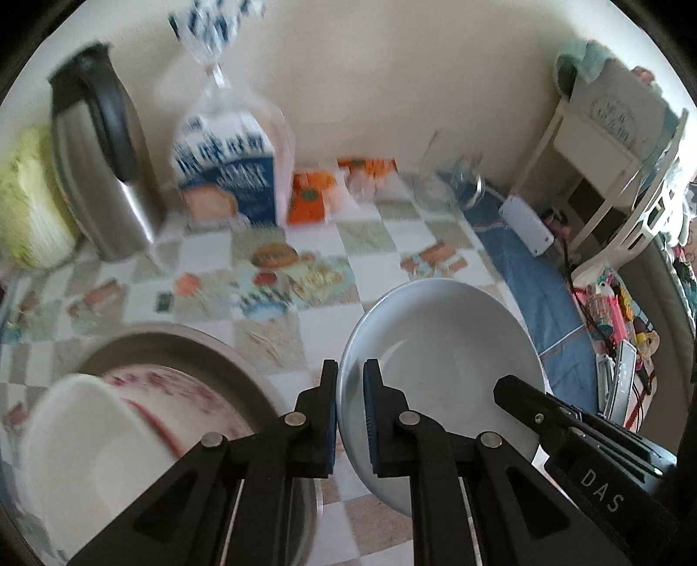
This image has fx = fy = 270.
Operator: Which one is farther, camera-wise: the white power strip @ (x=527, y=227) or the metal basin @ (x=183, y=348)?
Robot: the white power strip
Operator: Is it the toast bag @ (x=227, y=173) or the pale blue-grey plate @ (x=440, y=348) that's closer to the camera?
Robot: the pale blue-grey plate
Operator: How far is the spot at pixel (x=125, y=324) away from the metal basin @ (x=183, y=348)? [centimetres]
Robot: 12.6 centimetres
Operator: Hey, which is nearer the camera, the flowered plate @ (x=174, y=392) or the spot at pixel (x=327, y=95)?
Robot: the flowered plate @ (x=174, y=392)
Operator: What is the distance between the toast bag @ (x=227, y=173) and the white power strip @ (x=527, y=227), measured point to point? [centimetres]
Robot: 47.9 centimetres
